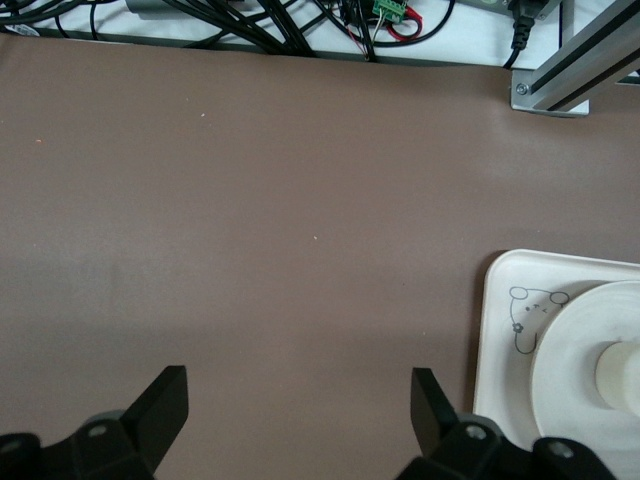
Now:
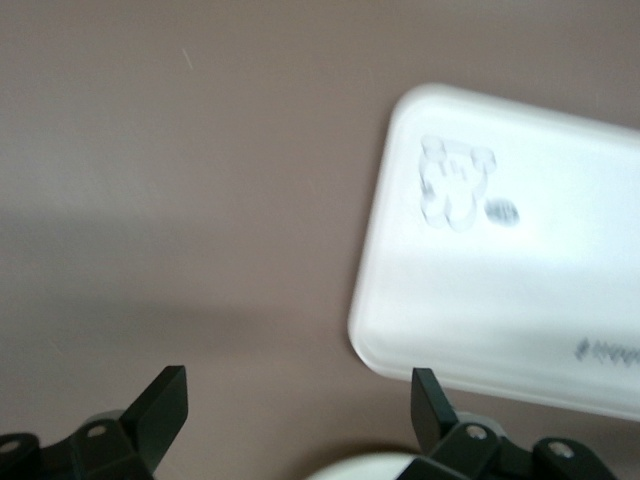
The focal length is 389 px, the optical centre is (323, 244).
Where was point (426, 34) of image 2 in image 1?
[500, 196]
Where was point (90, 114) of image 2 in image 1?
[236, 282]
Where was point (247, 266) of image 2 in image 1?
[373, 399]
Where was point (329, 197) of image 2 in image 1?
[436, 335]
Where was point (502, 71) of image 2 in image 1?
[563, 220]
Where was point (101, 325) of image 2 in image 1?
[253, 461]
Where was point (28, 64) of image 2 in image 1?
[186, 246]
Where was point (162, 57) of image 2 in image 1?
[292, 231]
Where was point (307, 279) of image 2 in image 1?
hidden
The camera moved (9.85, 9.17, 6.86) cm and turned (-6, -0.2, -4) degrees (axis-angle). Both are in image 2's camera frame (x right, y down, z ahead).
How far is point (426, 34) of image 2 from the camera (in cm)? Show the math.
In image 1: (500, 196)
Lens distortion: small
With the camera's turn undone = (500, 196) rotated by (6, 0.2, 4) degrees = (509, 167)
Disparity in y = 167 - 34 = 133 px
Pixels from centre = 167 - 244 = -77 px
Depth = (focal length * move down - pixels from centre * move ahead) / disparity = (389 * 9.17 - (-77) * 6.86) / 133 = (3567.13 - (-528.22)) / 133 = 4095.35 / 133 = 30.8 cm
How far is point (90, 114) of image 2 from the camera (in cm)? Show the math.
In image 1: (236, 282)
Lens distortion: small
With the camera's turn undone = (236, 282) rotated by (6, 0.2, 4) degrees = (237, 235)
Disparity in x = 237 - 90 = 147 px
Pixels from centre = 237 - 323 = -86 px
Depth = (focal length * move right - pixels from centre * move ahead) / disparity = (389 * 9.85 - (-86) * 6.86) / 147 = (3831.65 - (-589.96)) / 147 = 4421.61 / 147 = 30.1 cm
